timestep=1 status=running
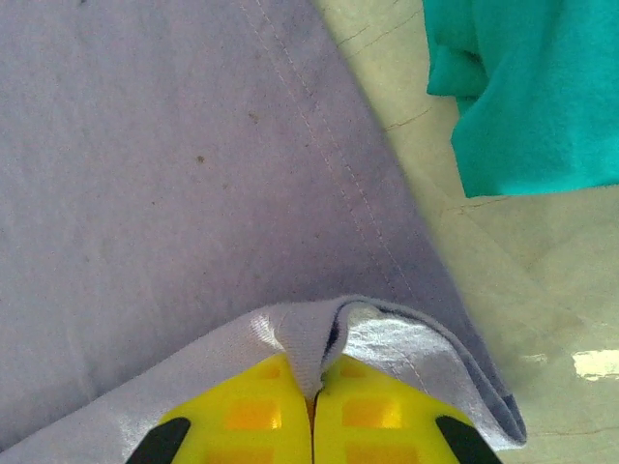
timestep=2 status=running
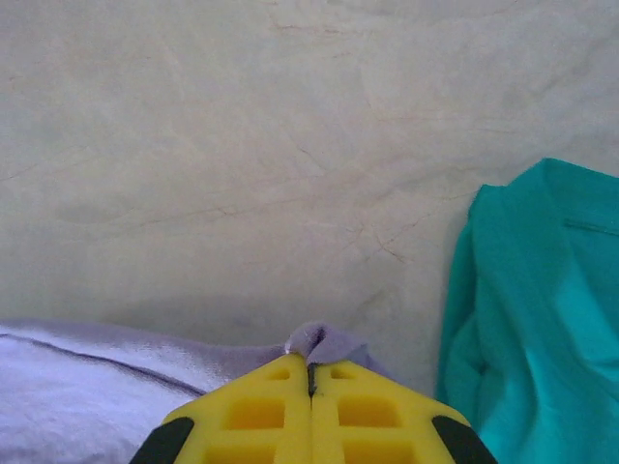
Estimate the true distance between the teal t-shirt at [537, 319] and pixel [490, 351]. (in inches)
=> 0.9 inches.
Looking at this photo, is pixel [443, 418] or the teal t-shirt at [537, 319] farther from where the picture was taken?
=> The teal t-shirt at [537, 319].
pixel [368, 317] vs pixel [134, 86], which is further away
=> Pixel [134, 86].
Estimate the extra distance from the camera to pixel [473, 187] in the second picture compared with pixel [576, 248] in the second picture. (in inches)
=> 2.0 inches.
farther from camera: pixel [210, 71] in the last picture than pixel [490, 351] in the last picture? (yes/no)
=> Yes.
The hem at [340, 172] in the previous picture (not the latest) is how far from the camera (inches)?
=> 5.3 inches.
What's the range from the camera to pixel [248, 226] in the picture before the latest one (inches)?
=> 6.1 inches.
